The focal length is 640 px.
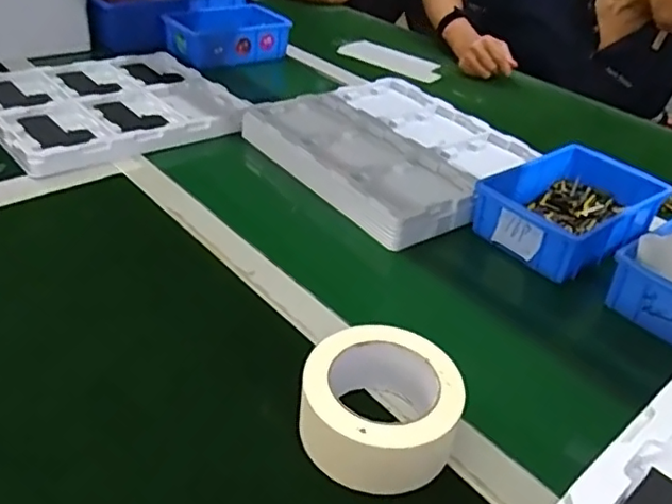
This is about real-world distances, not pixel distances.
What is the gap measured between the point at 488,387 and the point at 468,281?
136 millimetres

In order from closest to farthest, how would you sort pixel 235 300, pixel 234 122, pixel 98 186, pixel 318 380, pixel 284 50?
pixel 318 380 → pixel 235 300 → pixel 98 186 → pixel 234 122 → pixel 284 50

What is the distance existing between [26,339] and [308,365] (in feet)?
0.77

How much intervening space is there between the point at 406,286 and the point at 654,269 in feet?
0.87

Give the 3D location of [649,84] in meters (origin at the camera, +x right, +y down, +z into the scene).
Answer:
(0.620, -0.332, 1.274)

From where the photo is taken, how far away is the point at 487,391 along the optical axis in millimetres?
774

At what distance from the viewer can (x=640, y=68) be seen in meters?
1.24

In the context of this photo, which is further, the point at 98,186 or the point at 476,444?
the point at 98,186

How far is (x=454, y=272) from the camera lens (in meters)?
0.74

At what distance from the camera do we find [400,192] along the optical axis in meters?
0.71

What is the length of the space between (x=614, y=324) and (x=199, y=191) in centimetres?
53.8

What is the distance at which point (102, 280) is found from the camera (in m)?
0.57

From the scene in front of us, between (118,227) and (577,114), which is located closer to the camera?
(118,227)

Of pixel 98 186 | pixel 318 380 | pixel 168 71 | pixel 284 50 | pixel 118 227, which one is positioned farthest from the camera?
pixel 284 50

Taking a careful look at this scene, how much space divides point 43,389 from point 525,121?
2.739ft

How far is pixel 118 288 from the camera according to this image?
564 millimetres

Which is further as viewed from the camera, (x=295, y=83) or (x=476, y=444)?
(x=295, y=83)

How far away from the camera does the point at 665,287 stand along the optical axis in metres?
0.58

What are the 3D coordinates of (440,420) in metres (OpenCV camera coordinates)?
(0.068, 0.110, 0.421)

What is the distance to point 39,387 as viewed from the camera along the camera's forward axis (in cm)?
46.8

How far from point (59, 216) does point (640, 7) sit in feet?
3.49

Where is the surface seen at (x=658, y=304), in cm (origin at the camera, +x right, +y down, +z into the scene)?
(29.3, 4.8, 58.7)

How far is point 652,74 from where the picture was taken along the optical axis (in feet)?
4.13
